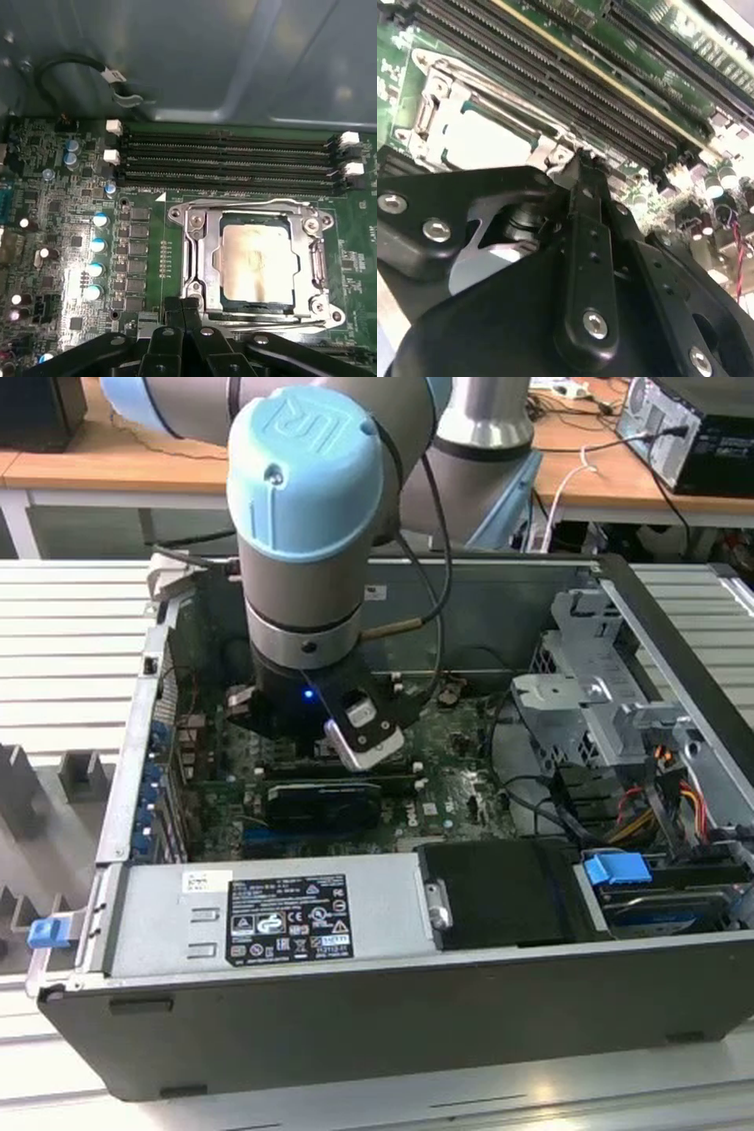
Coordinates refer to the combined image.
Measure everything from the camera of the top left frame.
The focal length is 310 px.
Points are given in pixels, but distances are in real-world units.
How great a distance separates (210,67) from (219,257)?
0.104 metres

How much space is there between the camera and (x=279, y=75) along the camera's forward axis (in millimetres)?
169

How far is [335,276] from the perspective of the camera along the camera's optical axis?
19.1 cm

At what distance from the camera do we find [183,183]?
0.649ft

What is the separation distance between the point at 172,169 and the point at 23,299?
4.48 inches

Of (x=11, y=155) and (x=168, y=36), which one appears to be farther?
(x=11, y=155)

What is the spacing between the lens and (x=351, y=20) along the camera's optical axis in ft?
0.443

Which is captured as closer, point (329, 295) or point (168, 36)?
point (168, 36)

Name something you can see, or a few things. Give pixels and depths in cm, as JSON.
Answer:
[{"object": "silver cpu cover", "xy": [201, 253], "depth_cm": 18.1}]

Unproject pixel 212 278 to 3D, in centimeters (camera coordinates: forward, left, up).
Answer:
(17.7, -1.3, -5.1)

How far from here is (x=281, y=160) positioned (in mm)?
207

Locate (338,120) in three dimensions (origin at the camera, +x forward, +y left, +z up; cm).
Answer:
(21.3, -9.8, 4.5)

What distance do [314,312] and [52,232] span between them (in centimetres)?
15.7

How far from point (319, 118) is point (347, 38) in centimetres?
7.0

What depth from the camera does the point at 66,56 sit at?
151 millimetres

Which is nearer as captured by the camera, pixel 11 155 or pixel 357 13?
pixel 357 13

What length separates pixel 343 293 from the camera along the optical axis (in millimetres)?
188

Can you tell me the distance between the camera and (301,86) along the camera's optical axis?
6.99 inches
